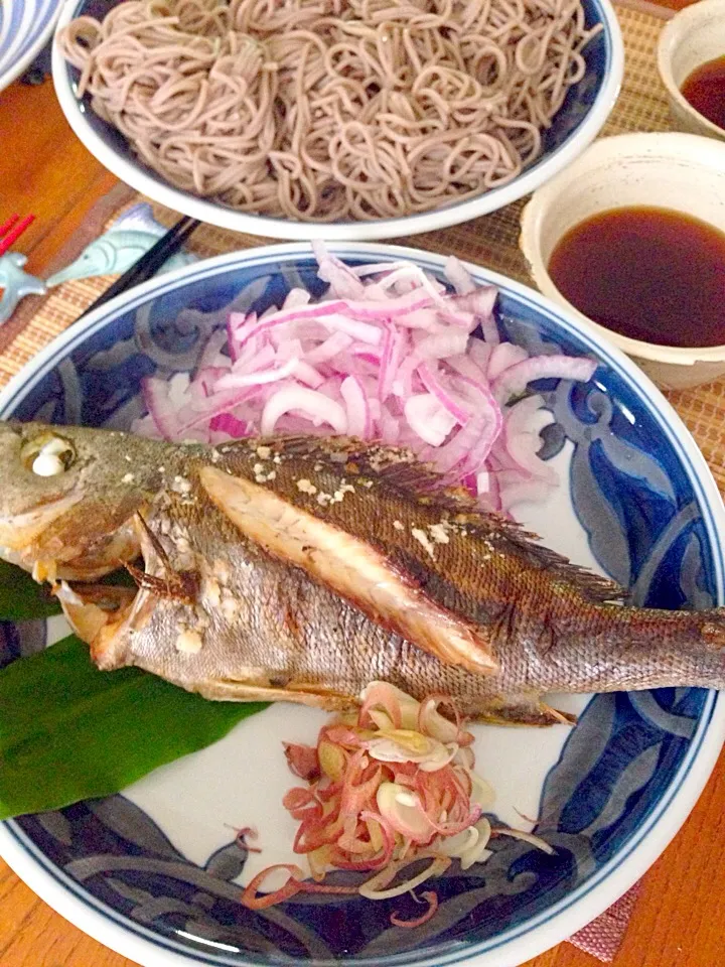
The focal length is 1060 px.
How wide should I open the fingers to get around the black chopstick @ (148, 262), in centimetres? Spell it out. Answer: one centimetre
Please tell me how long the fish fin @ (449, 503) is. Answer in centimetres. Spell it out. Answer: thirteen centimetres
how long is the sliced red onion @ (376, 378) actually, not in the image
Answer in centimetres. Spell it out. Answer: sixteen centimetres
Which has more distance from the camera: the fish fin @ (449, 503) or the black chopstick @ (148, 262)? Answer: the black chopstick
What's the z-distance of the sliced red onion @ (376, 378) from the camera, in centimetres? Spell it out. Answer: thirty-nine centimetres
